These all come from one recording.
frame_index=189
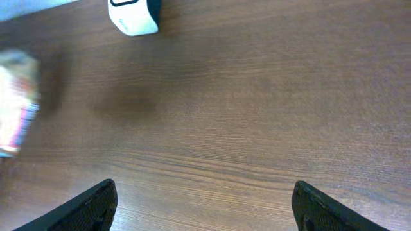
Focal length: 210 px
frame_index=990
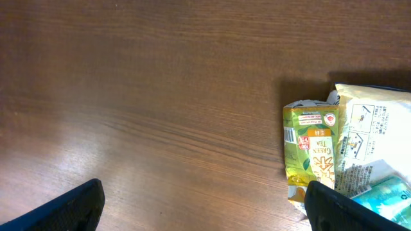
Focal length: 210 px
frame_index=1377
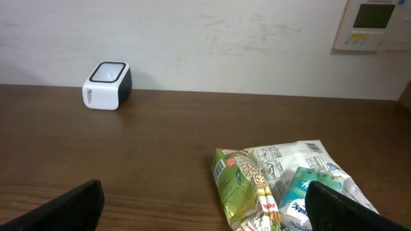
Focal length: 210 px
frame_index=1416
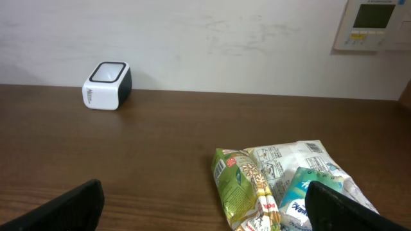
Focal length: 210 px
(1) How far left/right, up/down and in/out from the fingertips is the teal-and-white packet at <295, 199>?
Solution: 0.10 metres to the right, 0.10 metres down, 0.09 metres forward
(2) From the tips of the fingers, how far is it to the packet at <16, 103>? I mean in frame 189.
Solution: ~0.36 metres
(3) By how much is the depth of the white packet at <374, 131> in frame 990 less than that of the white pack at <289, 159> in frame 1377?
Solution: 0.07 metres
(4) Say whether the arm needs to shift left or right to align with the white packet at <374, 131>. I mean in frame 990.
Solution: right
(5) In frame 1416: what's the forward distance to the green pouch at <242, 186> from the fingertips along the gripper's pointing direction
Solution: ~0.12 metres
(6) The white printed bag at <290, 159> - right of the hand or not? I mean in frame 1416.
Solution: yes
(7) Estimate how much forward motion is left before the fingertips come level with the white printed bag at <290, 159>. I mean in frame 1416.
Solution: ~0.17 metres
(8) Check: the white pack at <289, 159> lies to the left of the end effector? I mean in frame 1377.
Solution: no
